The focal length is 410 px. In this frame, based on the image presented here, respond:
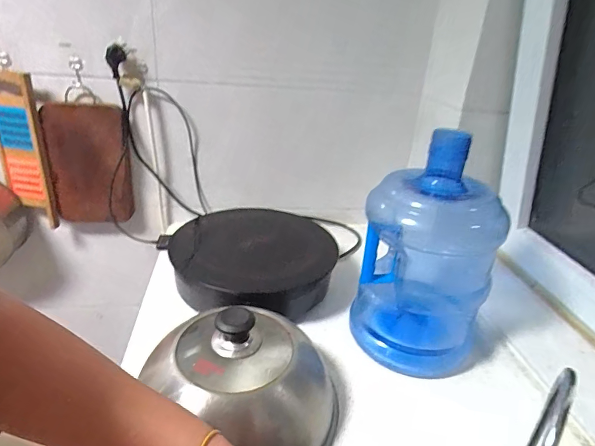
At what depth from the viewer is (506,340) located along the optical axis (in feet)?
2.189

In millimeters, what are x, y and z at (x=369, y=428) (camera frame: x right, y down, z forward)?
(122, 350, 691)

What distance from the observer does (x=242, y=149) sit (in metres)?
1.060

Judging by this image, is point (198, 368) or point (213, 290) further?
point (213, 290)

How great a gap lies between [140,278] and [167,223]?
0.157 meters

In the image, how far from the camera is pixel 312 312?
29.83 inches

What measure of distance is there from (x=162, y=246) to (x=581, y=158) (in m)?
0.922

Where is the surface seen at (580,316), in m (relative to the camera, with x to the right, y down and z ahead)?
(0.488, 0.161, 0.702)

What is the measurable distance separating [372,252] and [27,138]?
76.5 centimetres

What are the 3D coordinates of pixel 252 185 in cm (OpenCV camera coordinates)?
(-12.3, -10.1, 111.0)

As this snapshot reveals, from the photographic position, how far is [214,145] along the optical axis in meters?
1.041

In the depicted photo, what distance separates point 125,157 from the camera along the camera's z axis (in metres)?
0.927

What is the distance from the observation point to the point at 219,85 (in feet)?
3.071

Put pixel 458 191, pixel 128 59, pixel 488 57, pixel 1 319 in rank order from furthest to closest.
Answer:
pixel 128 59, pixel 488 57, pixel 458 191, pixel 1 319

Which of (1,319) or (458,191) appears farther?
(458,191)

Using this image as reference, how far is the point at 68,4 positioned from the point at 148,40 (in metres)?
0.153

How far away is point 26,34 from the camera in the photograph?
812 mm

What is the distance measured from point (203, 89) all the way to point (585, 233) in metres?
0.996

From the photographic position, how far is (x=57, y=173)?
3.041ft

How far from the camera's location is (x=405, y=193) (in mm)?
569

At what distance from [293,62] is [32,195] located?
2.166 ft

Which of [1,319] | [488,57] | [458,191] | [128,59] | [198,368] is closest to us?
[1,319]
